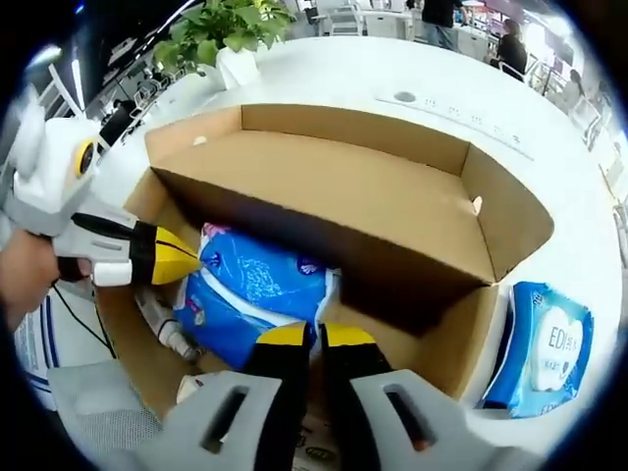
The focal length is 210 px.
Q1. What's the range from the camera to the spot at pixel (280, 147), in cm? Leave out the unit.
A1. 18.6

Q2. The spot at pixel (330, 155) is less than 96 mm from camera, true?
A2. nope

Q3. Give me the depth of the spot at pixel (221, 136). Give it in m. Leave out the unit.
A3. 0.239

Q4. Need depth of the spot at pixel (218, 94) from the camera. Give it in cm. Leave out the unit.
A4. 45.0

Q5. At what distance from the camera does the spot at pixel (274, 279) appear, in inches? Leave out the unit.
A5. 5.2

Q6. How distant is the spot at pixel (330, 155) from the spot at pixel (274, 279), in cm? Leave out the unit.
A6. 11.2

